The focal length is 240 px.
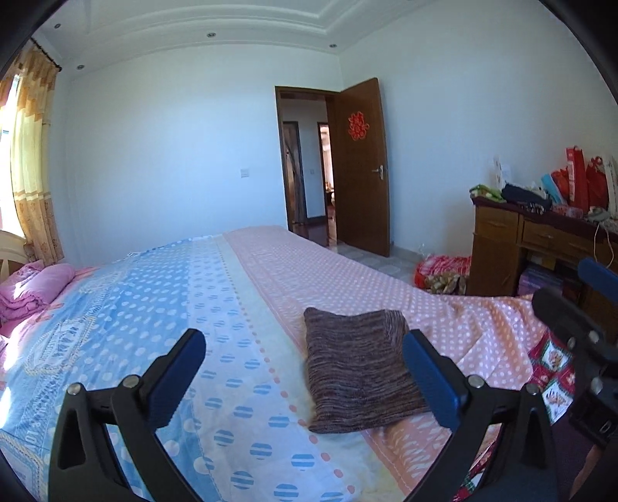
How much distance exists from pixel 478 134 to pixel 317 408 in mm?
2048

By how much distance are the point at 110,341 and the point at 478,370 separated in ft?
2.807

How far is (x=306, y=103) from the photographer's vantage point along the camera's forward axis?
383.6 cm

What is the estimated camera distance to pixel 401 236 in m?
2.345

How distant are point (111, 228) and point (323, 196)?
375.5 cm

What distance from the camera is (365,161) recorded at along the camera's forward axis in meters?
2.408

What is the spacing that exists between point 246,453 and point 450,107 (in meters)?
2.337

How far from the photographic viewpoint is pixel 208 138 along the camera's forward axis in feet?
6.808

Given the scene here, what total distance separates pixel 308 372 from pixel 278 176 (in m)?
2.465

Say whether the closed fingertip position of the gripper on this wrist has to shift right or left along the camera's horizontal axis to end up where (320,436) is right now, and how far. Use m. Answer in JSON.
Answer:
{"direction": "right", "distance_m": 0.026}

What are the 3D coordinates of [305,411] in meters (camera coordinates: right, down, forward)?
(0.006, 0.226, 0.310)

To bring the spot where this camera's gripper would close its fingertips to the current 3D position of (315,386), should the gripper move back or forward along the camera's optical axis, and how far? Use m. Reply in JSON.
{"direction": "forward", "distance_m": 0.192}

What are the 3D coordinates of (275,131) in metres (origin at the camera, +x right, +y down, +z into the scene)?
(-0.297, -1.472, 2.350)

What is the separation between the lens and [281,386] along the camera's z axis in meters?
0.360

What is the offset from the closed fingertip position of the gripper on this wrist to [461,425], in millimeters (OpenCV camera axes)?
(47, 13, -85)

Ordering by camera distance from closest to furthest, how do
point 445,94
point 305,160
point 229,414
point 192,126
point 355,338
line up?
point 229,414 < point 355,338 < point 445,94 < point 192,126 < point 305,160

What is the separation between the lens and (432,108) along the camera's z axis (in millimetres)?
1526

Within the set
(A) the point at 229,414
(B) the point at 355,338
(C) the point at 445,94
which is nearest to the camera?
(A) the point at 229,414

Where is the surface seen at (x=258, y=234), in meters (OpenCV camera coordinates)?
(-0.266, -0.170, 1.410)

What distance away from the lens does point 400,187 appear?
2.190 meters

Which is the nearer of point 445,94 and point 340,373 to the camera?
point 340,373

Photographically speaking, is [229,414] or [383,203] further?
[383,203]

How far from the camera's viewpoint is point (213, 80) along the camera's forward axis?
186.2cm

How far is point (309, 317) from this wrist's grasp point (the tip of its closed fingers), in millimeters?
355

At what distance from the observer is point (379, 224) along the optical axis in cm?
250.4

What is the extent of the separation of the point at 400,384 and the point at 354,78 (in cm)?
315.6
